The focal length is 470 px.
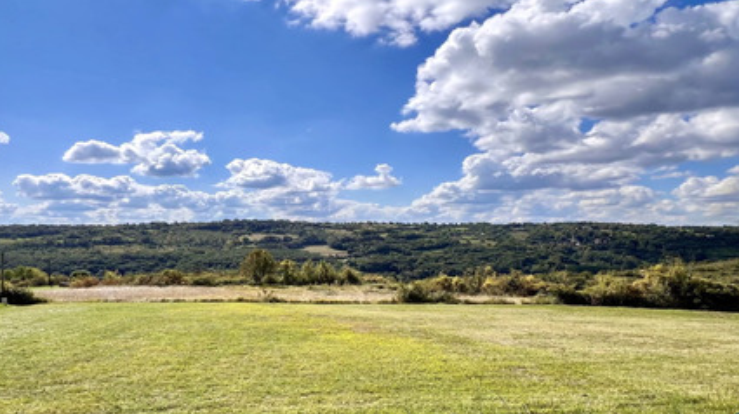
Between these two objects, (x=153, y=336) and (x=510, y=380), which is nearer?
(x=510, y=380)

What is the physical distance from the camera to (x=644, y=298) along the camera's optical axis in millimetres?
38017

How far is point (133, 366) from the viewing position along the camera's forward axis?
10.8m

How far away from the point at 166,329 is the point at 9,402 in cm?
1097

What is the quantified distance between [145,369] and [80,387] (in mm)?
1792

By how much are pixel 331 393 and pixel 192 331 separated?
36.9 feet

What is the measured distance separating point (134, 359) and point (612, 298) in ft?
121

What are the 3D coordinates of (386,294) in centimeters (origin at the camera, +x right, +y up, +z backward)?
(150, -950, -4880)

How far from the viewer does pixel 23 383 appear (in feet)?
29.3

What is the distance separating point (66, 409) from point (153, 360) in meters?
4.43

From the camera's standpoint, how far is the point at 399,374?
35.0 ft

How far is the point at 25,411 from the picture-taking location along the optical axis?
277 inches

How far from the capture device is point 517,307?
1460 inches

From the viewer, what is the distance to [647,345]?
16.9m

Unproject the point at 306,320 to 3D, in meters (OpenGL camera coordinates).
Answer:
(-3.33, -5.99, -23.49)

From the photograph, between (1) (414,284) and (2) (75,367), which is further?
(1) (414,284)

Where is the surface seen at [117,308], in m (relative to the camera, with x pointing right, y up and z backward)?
(-16.33, -6.69, -28.41)

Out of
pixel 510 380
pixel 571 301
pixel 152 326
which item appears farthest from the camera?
pixel 571 301

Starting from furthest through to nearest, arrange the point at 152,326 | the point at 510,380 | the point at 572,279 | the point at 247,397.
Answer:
the point at 572,279 > the point at 152,326 > the point at 510,380 > the point at 247,397

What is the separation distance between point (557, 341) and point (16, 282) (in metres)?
70.1

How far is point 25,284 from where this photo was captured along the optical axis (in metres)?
59.7

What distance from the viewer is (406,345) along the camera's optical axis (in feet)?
51.5

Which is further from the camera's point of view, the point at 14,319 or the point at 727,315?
the point at 727,315
